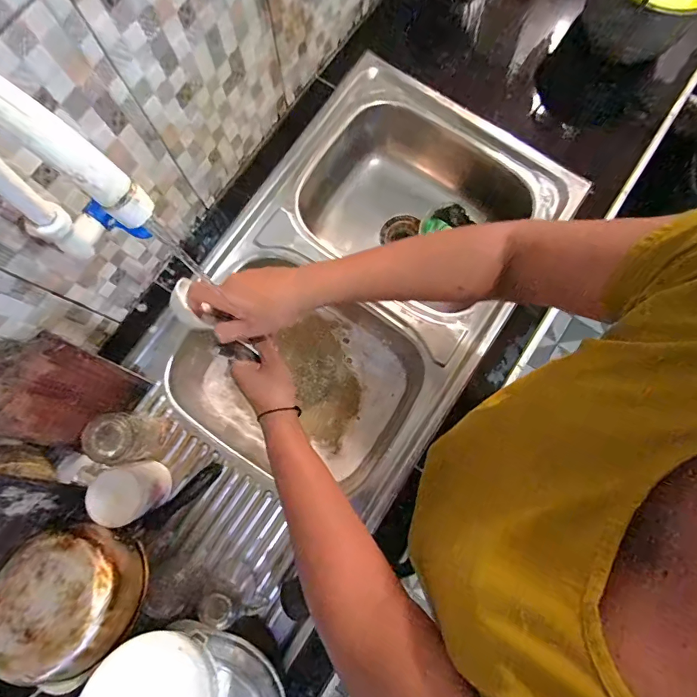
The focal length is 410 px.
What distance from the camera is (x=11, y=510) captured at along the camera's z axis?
556 mm

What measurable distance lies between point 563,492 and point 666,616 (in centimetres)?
8.4

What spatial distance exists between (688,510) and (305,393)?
666 millimetres

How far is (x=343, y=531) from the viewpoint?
0.413 m

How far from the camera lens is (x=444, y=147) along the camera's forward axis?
0.839m

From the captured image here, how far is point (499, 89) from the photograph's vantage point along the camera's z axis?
3.282 feet

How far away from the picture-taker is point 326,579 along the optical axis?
37.8cm

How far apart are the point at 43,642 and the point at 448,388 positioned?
2.080 ft

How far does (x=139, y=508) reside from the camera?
23.24 inches

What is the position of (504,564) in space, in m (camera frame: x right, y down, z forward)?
(0.101, 0.139, 0.263)

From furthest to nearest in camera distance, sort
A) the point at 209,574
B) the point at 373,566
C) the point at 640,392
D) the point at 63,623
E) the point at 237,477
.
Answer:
the point at 237,477
the point at 209,574
the point at 63,623
the point at 373,566
the point at 640,392

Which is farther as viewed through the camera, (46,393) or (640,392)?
(46,393)

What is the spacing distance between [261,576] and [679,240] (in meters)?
0.673

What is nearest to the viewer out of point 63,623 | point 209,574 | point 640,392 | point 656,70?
point 640,392

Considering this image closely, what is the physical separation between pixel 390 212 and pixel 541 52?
45.7 cm

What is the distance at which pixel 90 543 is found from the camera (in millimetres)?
529

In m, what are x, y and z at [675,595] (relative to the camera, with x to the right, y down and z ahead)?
(0.150, 0.114, 0.188)

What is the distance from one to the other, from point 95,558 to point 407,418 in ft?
1.626

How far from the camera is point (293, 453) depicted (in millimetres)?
459

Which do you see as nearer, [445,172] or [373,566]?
[373,566]

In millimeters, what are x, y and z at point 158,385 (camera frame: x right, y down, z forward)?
(-328, 64, 706)

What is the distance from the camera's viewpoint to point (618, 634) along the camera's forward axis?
19.1 cm

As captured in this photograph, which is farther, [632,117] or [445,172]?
[632,117]
